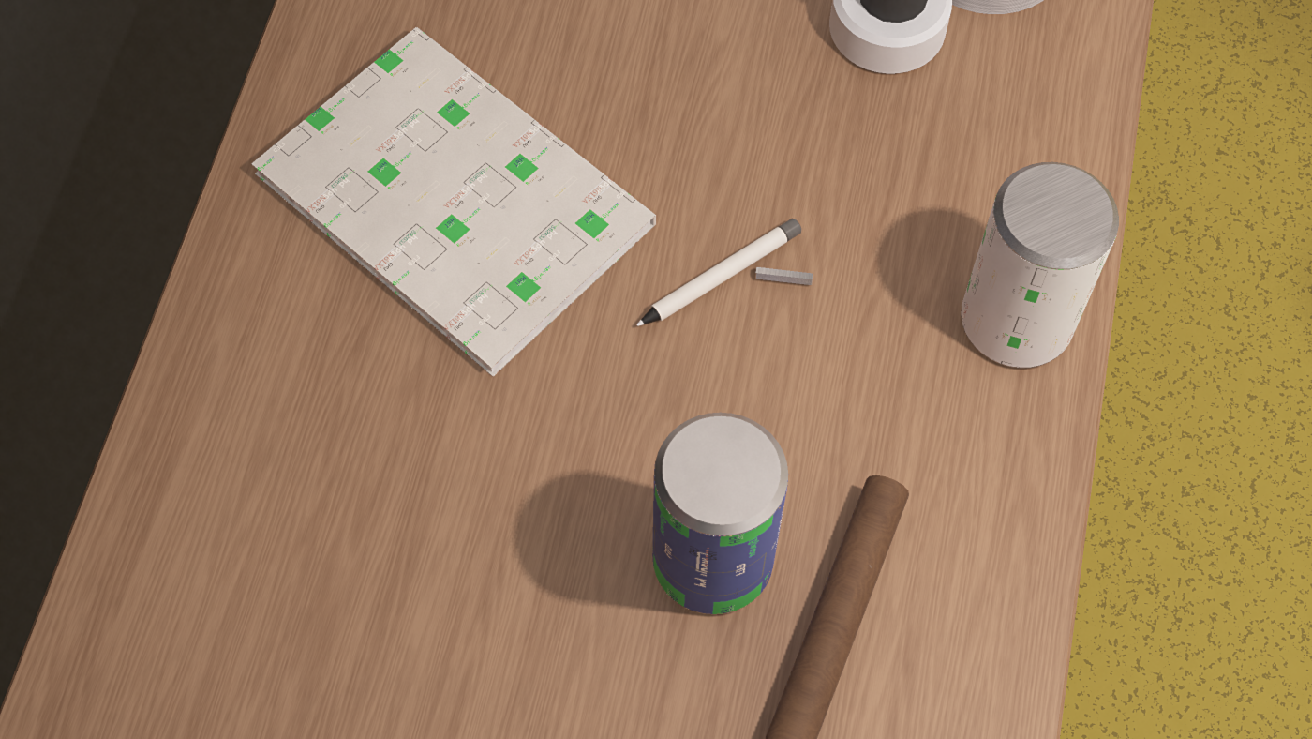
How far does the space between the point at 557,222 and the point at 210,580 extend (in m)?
0.29

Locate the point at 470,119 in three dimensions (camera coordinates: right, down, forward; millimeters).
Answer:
(-112, -152, 1153)

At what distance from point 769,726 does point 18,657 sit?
72.3 centimetres

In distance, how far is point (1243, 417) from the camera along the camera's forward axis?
5.841 ft

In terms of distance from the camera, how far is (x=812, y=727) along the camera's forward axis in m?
0.97

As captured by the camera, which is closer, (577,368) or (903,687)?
(903,687)

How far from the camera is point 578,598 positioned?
1027 millimetres

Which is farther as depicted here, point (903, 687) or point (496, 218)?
point (496, 218)

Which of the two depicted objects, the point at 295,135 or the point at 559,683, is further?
the point at 295,135

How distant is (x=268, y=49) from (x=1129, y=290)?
3.171ft

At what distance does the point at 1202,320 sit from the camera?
182.7cm

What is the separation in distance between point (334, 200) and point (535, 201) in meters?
0.12

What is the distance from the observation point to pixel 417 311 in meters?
1.10

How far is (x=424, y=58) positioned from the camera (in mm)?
1173

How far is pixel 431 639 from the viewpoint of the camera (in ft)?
3.33

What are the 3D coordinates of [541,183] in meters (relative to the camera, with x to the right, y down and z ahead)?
(-0.069, -0.111, 1.133)

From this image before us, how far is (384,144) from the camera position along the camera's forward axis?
1144 millimetres
